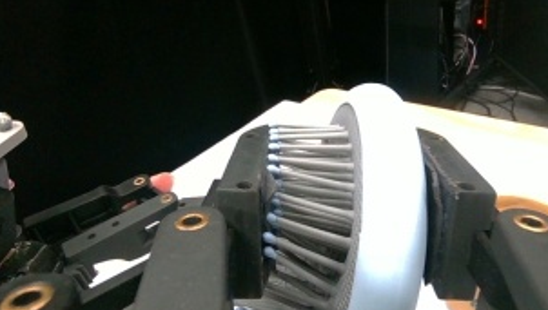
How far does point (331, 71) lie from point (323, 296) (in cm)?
158.7

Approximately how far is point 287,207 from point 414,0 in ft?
4.920

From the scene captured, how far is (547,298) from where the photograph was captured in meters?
0.051

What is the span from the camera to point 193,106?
134.7 centimetres

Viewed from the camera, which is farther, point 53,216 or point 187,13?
point 187,13

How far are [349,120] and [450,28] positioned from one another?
189.3 centimetres

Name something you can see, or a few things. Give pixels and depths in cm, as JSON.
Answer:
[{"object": "hairbrush", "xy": [381, 231], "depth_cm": 7.5}]

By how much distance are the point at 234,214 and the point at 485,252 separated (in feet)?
0.156

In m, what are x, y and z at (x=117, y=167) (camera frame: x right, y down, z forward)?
(-0.461, 0.037, 1.211)

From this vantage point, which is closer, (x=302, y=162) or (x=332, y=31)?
(x=302, y=162)

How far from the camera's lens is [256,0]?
4.635 feet

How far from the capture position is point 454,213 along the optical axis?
0.242ft

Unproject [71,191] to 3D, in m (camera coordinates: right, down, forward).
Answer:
(-0.557, 0.100, 1.142)

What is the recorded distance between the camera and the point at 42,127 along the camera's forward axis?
1.056 meters

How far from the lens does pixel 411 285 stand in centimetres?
7.4

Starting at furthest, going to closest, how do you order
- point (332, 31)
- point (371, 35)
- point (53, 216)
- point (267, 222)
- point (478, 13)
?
1. point (478, 13)
2. point (332, 31)
3. point (371, 35)
4. point (53, 216)
5. point (267, 222)

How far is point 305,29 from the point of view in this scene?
153.9cm

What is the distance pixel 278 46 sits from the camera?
154.1cm
